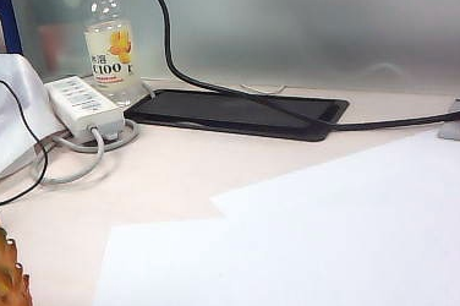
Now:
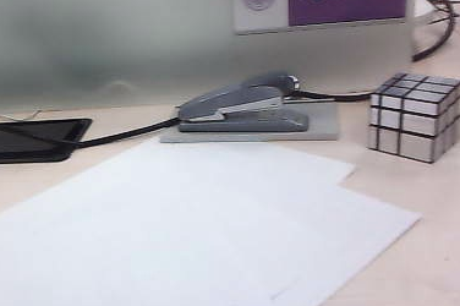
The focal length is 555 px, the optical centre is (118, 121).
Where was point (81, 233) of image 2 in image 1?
[348, 220]
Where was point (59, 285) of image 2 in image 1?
[328, 269]
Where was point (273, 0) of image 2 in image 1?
out of view
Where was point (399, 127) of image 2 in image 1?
out of view
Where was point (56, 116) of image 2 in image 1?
[308, 94]
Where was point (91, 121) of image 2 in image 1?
[347, 104]
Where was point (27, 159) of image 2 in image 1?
[278, 134]
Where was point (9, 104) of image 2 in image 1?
[253, 76]
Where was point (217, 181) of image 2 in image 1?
out of view
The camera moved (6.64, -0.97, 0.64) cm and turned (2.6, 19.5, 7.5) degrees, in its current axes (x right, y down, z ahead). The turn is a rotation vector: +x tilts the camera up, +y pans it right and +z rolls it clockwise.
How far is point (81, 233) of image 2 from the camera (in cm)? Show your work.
Match in image 1: (348, 220)
Lens distortion: small
Corrected for the turn = (348, 220) rotated by (-2.6, -19.5, -7.5) degrees = (160, 221)
Parallax in x = 160 - 81 = 79 px
Pixels from centre = 160 - 118 = 42 px
Depth = (focal length · move right - pixels from centre · move ahead) / parallax = (555 · 6.64 - 42 · 0.64) / 79 = (3685.2 - 26.88) / 79 = 3658.32 / 79 = 46.3 cm
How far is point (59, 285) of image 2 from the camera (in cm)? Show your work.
Match in image 1: (328, 269)
Lens distortion: small
Corrected for the turn = (328, 269) rotated by (-2.6, -19.5, -7.5) degrees = (149, 270)
Parallax in x = 149 - 59 = 90 px
Pixels from centre = 149 - 118 = 31 px
Depth = (focal length · move right - pixels from centre · move ahead) / parallax = (555 · 6.64 - 31 · 0.64) / 90 = (3685.2 - 19.84) / 90 = 3665.36 / 90 = 40.7 cm
